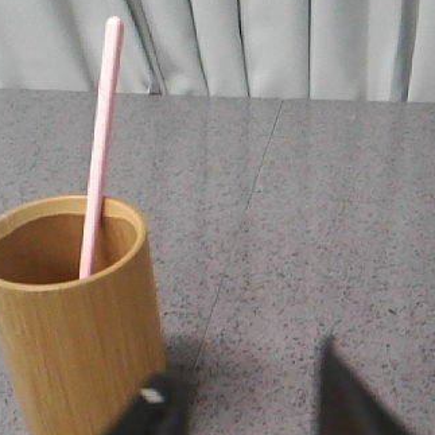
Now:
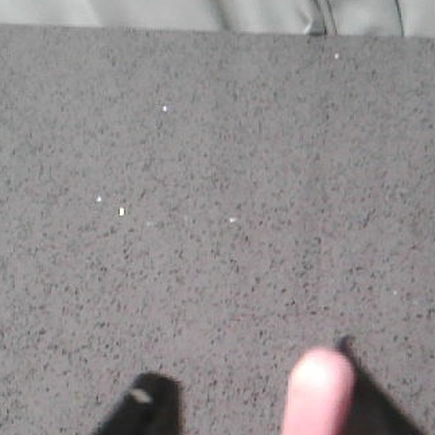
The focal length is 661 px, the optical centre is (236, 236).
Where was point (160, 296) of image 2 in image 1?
hidden
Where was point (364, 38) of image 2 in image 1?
[184, 97]
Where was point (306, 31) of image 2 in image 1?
[147, 92]
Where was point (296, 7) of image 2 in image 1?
[141, 74]
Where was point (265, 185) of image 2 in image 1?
[115, 162]
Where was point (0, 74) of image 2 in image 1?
out of view
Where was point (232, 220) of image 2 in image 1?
hidden
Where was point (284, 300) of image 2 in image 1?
hidden
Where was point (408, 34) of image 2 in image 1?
[212, 94]
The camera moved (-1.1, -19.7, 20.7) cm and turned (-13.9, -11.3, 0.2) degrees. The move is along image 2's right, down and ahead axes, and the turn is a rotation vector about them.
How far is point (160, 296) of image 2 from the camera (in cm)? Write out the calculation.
Same point in image 1: hidden, so can't triangulate
Depth ~ 37.3 cm
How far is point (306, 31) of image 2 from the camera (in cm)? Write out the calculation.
Same point in image 1: (147, 92)
Lens distortion: small
With the camera's turn undone = (147, 92) rotated by (13.9, 11.3, -0.2) degrees = (276, -88)
Parallax in y = -88 - 31 = -119 px
Pixels from centre = -88 - 236 = -324 px
Depth = (focal length * move down - pixels from centre * move ahead) / parallax = (661 * (-19.7) - (-324) * 20.7) / (-119) = (-13021.7 - (-6706.8)) / (-119) = -6314.9 / (-119) = 53.1 cm
